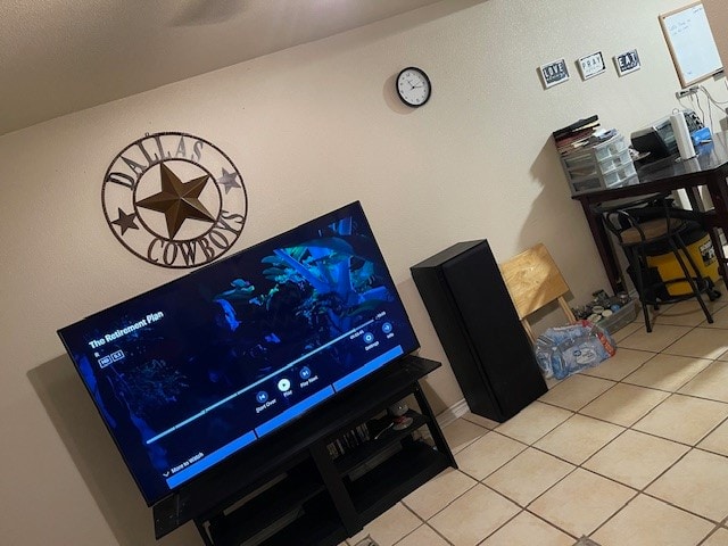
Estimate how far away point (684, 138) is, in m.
3.254
